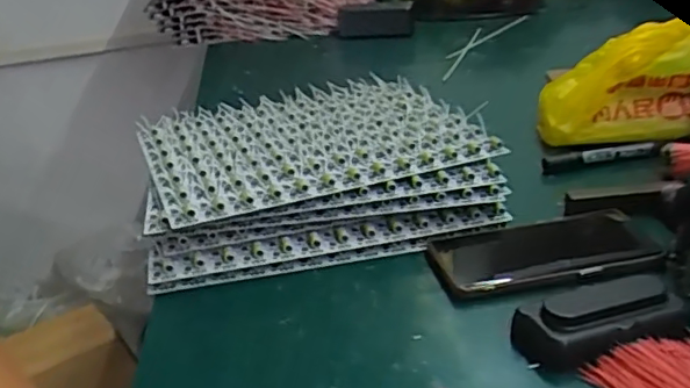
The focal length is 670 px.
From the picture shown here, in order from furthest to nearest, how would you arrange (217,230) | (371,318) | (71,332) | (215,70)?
(215,70)
(71,332)
(217,230)
(371,318)

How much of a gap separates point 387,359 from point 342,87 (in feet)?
1.348

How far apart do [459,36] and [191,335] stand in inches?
30.38

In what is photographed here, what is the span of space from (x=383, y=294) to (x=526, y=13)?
2.589 ft

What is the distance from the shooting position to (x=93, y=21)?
133.4 centimetres

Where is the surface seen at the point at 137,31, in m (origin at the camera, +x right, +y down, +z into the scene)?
(-0.394, -0.308, 1.270)

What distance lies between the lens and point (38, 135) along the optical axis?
4.954 feet

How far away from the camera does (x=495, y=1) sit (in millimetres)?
1127

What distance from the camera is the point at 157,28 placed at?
1213 millimetres

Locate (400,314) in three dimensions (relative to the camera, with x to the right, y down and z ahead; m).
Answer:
(0.038, 0.082, 0.456)

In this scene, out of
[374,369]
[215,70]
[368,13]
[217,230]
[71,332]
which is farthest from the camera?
[215,70]

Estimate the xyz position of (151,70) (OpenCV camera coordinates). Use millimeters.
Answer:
(-379, -243, 1309)

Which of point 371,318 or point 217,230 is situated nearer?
point 371,318

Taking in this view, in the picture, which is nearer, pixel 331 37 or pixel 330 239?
pixel 330 239

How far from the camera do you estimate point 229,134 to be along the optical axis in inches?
25.69

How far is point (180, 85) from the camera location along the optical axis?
128.7 cm

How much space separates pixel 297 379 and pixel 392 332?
7.2 cm

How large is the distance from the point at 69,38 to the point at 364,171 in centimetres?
107.9

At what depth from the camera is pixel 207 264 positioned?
50.8 cm

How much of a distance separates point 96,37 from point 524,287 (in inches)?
45.21

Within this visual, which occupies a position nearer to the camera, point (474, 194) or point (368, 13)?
point (474, 194)

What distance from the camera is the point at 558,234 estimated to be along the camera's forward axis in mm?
530

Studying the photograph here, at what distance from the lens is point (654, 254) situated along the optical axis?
494 mm
